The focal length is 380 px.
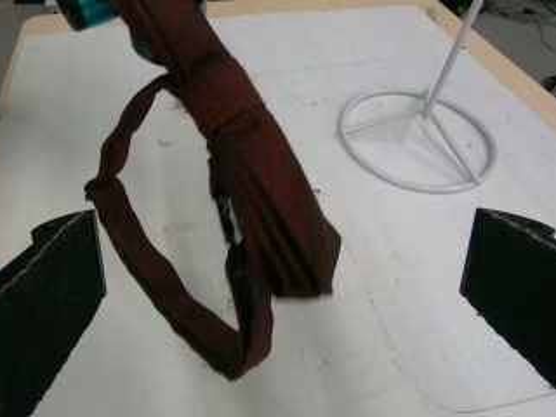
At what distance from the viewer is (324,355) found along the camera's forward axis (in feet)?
0.73

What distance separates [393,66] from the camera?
43.1 cm

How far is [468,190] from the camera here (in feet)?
1.05

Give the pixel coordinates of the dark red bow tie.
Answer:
[256, 190]

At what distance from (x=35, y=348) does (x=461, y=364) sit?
0.23 m

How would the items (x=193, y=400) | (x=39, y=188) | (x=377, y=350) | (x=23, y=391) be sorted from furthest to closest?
(x=39, y=188)
(x=377, y=350)
(x=193, y=400)
(x=23, y=391)

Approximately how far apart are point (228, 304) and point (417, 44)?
0.40 meters

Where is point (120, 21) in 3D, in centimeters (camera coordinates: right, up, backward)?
(-19.5, 23.2, -45.0)

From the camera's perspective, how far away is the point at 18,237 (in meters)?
0.25

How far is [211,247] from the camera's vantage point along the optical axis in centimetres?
25.9

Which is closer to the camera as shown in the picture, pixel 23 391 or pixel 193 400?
pixel 23 391

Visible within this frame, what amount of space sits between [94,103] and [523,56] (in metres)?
2.16

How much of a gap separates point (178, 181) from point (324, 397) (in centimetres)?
18.3

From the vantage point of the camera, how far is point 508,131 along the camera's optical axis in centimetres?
37.3

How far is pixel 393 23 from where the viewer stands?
1.636 ft

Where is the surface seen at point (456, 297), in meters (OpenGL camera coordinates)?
(0.114, -0.058, -0.256)

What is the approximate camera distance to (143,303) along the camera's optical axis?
228mm

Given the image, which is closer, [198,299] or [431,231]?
[198,299]
